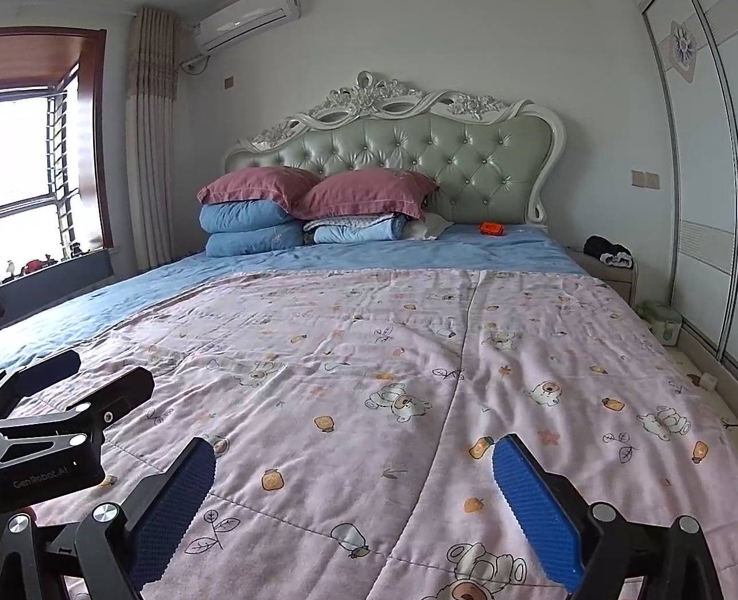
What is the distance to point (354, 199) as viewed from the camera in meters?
1.54

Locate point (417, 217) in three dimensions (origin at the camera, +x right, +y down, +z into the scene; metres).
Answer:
(0.201, -0.342, 1.432)

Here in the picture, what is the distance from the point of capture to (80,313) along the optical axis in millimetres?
871

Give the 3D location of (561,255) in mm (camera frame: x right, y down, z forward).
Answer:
(604, -153, 993)

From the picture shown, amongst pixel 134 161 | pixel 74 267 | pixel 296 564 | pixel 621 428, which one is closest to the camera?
pixel 296 564

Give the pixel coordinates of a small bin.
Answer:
(661,320)

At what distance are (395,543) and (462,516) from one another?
43mm

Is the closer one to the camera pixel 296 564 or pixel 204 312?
pixel 296 564

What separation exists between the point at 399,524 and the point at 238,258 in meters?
1.63

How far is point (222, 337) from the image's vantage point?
507 mm

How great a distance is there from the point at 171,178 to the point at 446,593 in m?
2.68

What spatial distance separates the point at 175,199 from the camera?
2.23 metres

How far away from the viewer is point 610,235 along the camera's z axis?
165.4cm

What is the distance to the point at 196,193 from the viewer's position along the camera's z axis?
93.96 inches

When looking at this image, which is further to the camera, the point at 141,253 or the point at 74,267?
the point at 141,253

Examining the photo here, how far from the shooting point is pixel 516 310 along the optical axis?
50.3 centimetres

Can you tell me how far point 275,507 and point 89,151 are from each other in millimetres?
2567

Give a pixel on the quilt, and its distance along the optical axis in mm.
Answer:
(411, 369), 353 mm

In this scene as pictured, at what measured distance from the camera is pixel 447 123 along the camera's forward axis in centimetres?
172.3
